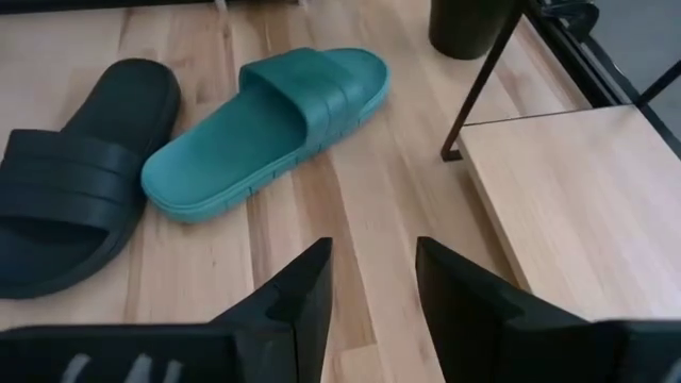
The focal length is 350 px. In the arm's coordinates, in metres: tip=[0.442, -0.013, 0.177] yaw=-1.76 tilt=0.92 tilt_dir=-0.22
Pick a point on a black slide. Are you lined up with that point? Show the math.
Black slide: pixel (75, 170)
Where the gripper would land, going straight down: (351, 342)
Offset right in the image ≈ -0.206 m
Offset up in the image ≈ 0.104 m
Image right, in the arm's axes = (cos(yaw), sin(yaw)) = (cos(-1.76), sin(-1.76)) = (-0.188, -0.982)
Image up, in the arm's axes = (-sin(yaw), cos(yaw)) = (0.982, -0.188)
Move = offset right × image right + offset up × image up = -0.206 × (-0.188, -0.982) + 0.104 × (0.982, -0.188) = (0.141, 0.183) m
New position = tip + move = (0.442, -0.013) + (0.141, 0.183) = (0.583, 0.170) m
Distance to move = √(0.141² + 0.183²) = 0.231 m
Lined up (within 0.02 m)? 0.231 ≥ 0.02, so no
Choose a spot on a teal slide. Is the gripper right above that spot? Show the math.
Teal slide: pixel (266, 128)
Where the gripper would land, going straight down: (351, 342)
Offset right in the image ≈ -0.079 m
Offset up in the image ≈ 0.175 m
Image right, in the arm's axes = (cos(yaw), sin(yaw)) = (cos(-1.76), sin(-1.76)) = (-0.188, -0.982)
Image up, in the arm's axes = (-sin(yaw), cos(yaw)) = (0.982, -0.188)
Move = offset right × image right + offset up × image up = -0.079 × (-0.188, -0.982) + 0.175 × (0.982, -0.188) = (0.187, 0.045) m
New position = tip + move = (0.442, -0.013) + (0.187, 0.045) = (0.629, 0.032) m
Distance to move = √(0.187² + 0.045²) = 0.192 m
Lined up (within 0.02 m)? 0.192 ≥ 0.02, so no
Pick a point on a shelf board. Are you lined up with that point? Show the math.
Shelf board: pixel (575, 192)
Where the gripper would land, going straight down: (351, 342)
Offset right in the image ≈ 0.184 m
Offset up in the image ≈ 0.112 m
Image right, in the arm's axes = (cos(yaw), sin(yaw)) = (cos(-1.76), sin(-1.76)) = (-0.188, -0.982)
Image up, in the arm's axes = (-sin(yaw), cos(yaw)) = (0.982, -0.188)
Move = offset right × image right + offset up × image up = 0.184 × (-0.188, -0.982) + 0.112 × (0.982, -0.188) = (0.075, -0.202) m
New position = tip + move = (0.442, -0.013) + (0.075, -0.202) = (0.517, -0.215) m
Distance to move = √(0.075² + (-0.202)²) = 0.215 m
Lined up (within 0.02 m)? 0.215 ≥ 0.02, so no
